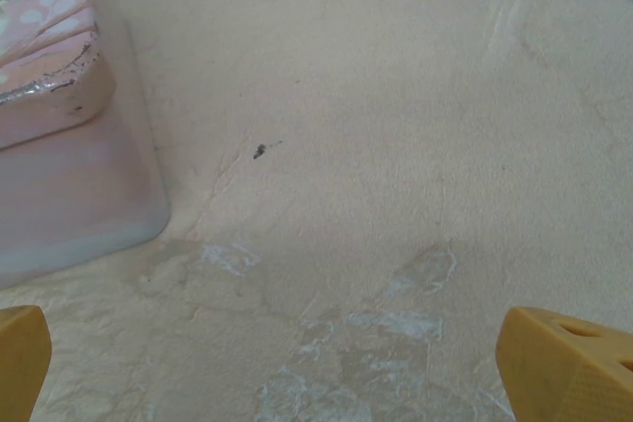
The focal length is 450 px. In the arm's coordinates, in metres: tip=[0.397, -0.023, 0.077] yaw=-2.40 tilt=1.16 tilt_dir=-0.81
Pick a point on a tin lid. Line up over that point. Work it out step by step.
Tin lid: at (6, 67)
Going straight down, the gripper lands at: (286, 400)
Gap right in the picture ≈ -0.071 m
Gap up in the picture ≈ 0.063 m
Picture right, in the arm's axes = (cos(yaw), sin(yaw)) = (cos(-2.40), sin(-2.40)) = (-0.737, -0.675)
Picture up, in the arm's axes = (-sin(yaw), cos(yaw)) = (0.675, -0.737)
Move = gap right × picture right + gap up × picture up = -0.071 × (-0.737, -0.675) + 0.063 × (0.675, -0.737) = (0.095, 0.001) m
Target = tip + move = (0.397, -0.023) + (0.095, 0.001) = (0.492, -0.022) m
Distance to move = √(0.095² + 0.001²) = 0.095 m
Lined up before the move (within 0.02 m)? 0.095 ≥ 0.02, so no
